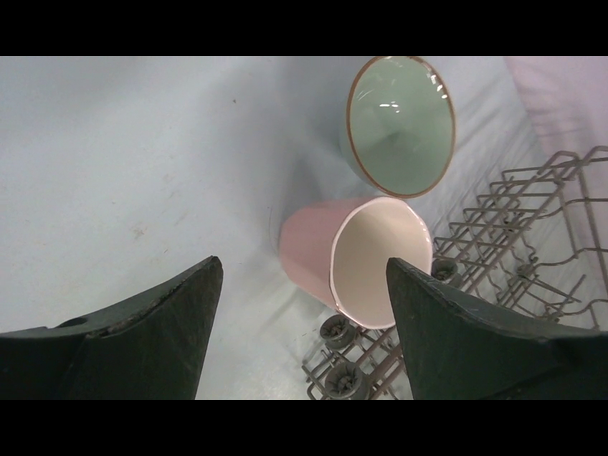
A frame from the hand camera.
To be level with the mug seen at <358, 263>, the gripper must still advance 0.048 m.
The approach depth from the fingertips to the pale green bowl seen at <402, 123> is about 0.191 m.
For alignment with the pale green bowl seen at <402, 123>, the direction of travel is right.
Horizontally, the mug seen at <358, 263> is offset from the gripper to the right.
